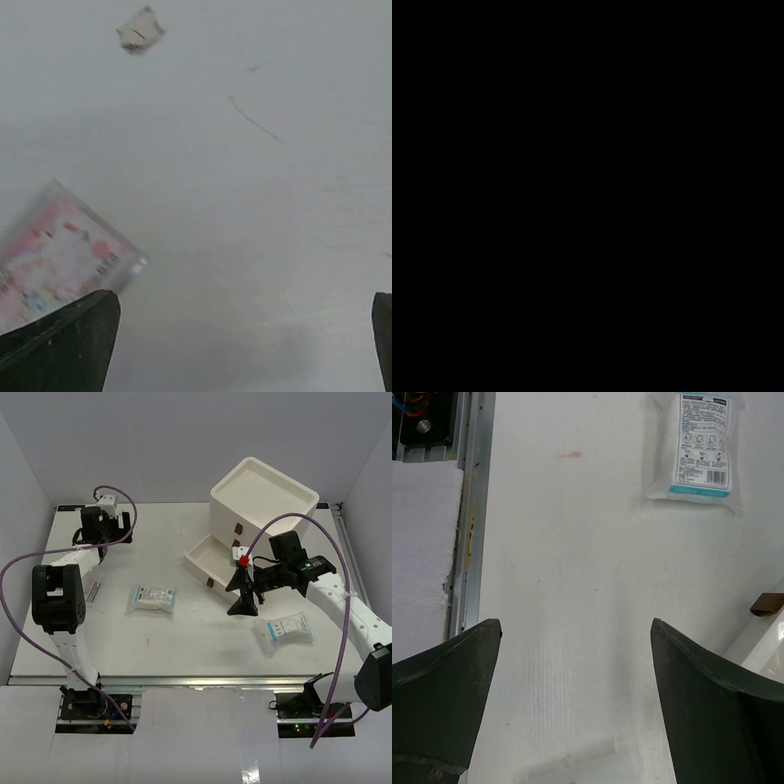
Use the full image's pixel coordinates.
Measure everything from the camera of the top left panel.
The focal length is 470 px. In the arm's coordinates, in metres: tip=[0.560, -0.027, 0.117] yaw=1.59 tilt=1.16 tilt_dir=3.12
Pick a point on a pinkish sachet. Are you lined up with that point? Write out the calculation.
Pinkish sachet: at (30, 274)
Going straight down, the gripper lands at: (237, 332)
Error right in the image ≈ -0.105 m
Error up in the image ≈ 0.028 m
Image right, in the arm's axes = (cos(yaw), sin(yaw)) = (cos(1.59), sin(1.59)) = (-0.019, 1.000)
Image up, in the arm's axes = (-sin(yaw), cos(yaw)) = (-1.000, -0.019)
Move = error right · image right + error up · image up = -0.105 · (-0.019, 1.000) + 0.028 · (-1.000, -0.019) = (-0.026, -0.106) m
New position = tip + move = (0.560, -0.027) + (-0.026, -0.106) = (0.534, -0.133) m
Distance to move = √((-0.026)² + (-0.106)²) = 0.109 m
Lined up (within 0.02 m)? 0.109 ≥ 0.02, so no
